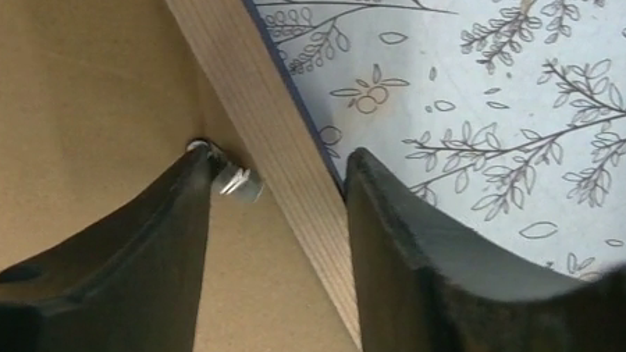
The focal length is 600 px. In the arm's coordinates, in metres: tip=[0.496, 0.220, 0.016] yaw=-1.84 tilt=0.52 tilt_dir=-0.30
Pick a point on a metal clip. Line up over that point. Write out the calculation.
Metal clip: pixel (238, 182)
Spot straight below the gripper: (276, 151)
Gap right in the image: about -0.011 m
Gap up in the image: about -0.010 m
Image right, in the arm's axes = (cos(yaw), sin(yaw)) = (cos(-1.84), sin(-1.84)) = (-0.266, -0.964)
Image up, in the arm's axes = (-sin(yaw), cos(yaw)) = (0.964, -0.266)
Move = gap right * image right + gap up * image up = -0.011 * (-0.266, -0.964) + (-0.010) * (0.964, -0.266) = (-0.007, 0.013) m
Goal = tip + move = (0.496, 0.220) + (-0.007, 0.013) = (0.489, 0.233) m
Length of the move = sqrt((-0.007)^2 + 0.013^2) = 0.015 m
Lined up before the move (within 0.02 m)? 0.015 < 0.02, so yes
